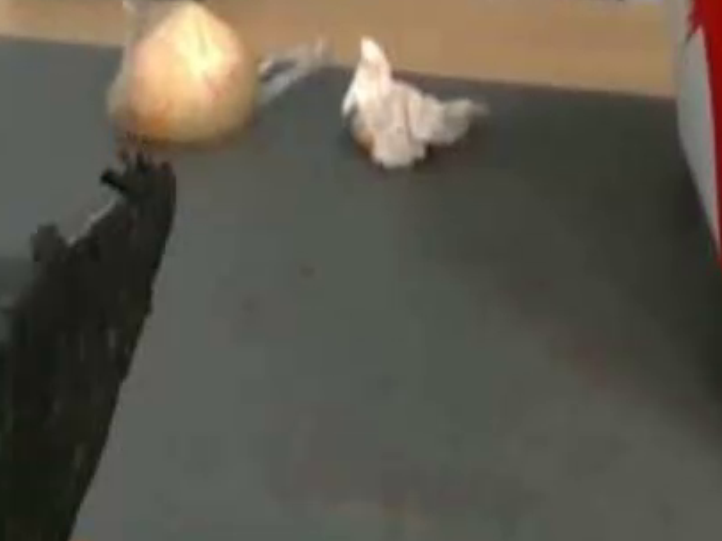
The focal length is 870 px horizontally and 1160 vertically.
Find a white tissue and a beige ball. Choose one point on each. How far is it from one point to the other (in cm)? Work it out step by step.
White tissue: pixel (395, 121), depth ≈ 49.7 cm
Beige ball: pixel (189, 72), depth ≈ 50.7 cm
Difference in the image plane ≈ 12.4 cm
Depth difference = 50.7 - 49.7 = 1.0 cm
Total distance = √(difference in the image plane² + depth difference²) = √(12.4² + 1.0²) = 12.4 cm
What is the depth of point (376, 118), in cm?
49.5
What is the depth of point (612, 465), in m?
0.31
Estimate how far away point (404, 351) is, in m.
0.36
